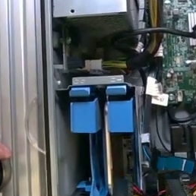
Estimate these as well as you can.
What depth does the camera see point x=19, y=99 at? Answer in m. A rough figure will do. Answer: That's 0.44 meters.
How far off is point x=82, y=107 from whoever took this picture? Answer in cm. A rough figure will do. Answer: It's 26 centimeters away.
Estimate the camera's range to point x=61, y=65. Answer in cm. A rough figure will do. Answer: It's about 27 centimeters away.
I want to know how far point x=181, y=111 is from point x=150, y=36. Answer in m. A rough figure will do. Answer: Roughly 0.13 meters in a straight line.
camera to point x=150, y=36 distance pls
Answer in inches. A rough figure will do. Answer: Point x=150, y=36 sits about 12 inches away.
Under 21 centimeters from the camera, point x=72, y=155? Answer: No.
